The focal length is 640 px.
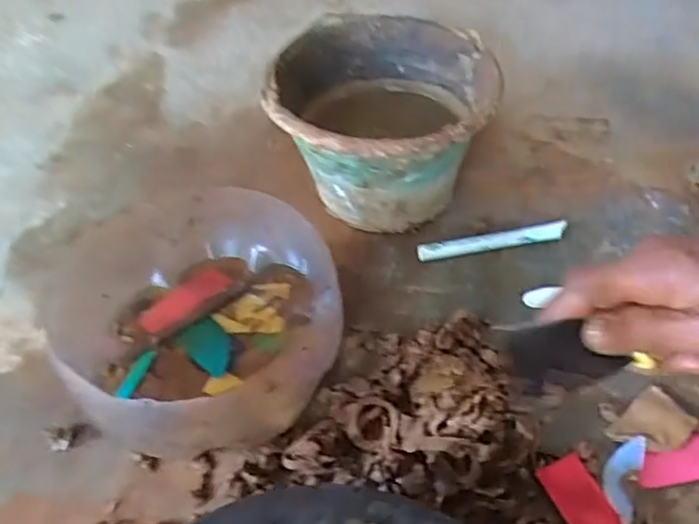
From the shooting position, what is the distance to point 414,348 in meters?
0.619

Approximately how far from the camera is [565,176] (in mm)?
773

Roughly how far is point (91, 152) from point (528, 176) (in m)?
0.591

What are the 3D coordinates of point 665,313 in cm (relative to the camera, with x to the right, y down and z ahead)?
(15.8, 2.6, 31.0)

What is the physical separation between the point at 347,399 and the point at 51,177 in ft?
1.759

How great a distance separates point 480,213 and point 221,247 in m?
0.287

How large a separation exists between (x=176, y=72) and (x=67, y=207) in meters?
0.291

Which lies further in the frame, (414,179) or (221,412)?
(414,179)

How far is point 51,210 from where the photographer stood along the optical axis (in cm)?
83.2

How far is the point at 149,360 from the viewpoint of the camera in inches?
24.55

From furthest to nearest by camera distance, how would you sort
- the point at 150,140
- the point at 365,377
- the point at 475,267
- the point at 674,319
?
the point at 150,140
the point at 475,267
the point at 365,377
the point at 674,319

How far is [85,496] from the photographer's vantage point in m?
0.569

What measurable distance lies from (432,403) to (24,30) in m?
1.050

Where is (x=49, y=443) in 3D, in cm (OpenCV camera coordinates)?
(-26.5, 16.1, 60.2)

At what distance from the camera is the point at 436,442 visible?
0.513 metres

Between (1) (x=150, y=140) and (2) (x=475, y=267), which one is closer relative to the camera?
(2) (x=475, y=267)

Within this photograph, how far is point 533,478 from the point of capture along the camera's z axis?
1.727 ft

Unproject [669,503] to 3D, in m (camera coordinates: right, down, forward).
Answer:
(0.267, 0.201, 0.515)

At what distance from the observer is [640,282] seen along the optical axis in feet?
1.012

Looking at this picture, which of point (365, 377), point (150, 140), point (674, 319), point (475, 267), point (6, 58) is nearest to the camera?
point (674, 319)

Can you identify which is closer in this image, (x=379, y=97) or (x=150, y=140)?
(x=379, y=97)

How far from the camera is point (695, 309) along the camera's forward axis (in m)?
0.302

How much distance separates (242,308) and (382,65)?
35.3 centimetres
